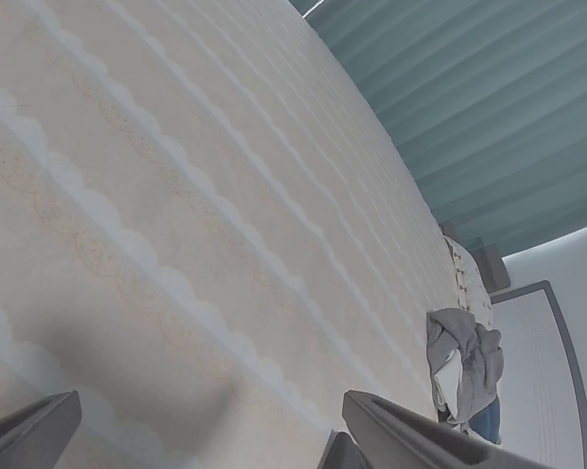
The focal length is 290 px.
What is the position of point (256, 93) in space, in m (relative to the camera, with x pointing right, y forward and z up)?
(-0.037, 0.321, 0.167)

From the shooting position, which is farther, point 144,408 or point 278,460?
point 278,460

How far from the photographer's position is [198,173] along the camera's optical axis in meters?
0.192

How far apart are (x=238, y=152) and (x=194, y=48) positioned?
0.439 feet

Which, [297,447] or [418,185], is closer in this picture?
[297,447]

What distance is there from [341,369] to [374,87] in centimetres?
143.9

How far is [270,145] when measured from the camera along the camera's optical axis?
0.292 meters

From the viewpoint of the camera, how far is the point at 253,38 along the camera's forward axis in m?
0.407

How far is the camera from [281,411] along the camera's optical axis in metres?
0.173

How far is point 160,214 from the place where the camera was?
0.505 feet

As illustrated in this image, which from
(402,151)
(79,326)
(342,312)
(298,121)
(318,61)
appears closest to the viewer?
(79,326)

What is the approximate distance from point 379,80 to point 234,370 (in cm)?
151.8

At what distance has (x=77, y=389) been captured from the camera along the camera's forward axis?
84 millimetres

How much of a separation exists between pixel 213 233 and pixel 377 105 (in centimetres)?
147.0

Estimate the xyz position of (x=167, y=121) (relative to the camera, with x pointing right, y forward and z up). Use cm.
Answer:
(-8.7, 18.8, 8.5)

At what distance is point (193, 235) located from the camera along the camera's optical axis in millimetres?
168

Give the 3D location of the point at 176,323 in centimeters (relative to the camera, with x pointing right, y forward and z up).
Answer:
(-6.0, 13.6, -4.7)

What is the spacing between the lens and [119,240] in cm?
12.7

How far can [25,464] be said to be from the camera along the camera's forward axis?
0.119ft

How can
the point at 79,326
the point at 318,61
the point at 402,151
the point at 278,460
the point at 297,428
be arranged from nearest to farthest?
the point at 79,326, the point at 278,460, the point at 297,428, the point at 318,61, the point at 402,151

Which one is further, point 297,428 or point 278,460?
point 297,428

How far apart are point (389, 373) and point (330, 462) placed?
0.174 metres

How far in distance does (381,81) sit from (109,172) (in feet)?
4.915
